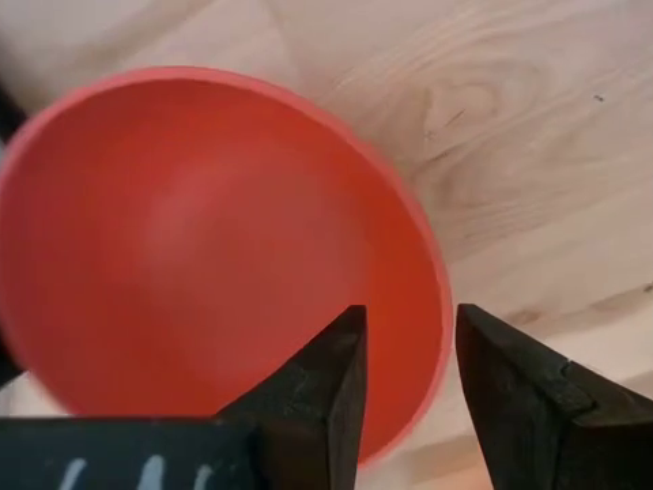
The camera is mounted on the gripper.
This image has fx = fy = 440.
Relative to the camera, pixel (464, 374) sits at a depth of 9.4 cm.
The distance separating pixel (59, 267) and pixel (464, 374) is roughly 14.9 cm.
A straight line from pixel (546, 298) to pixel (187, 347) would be 16.3 cm long.
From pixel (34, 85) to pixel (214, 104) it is 9.8 cm.
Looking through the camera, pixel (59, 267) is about 17.0 cm away.
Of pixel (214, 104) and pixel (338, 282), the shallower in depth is pixel (214, 104).
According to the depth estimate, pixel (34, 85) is 19.3 cm from the camera.
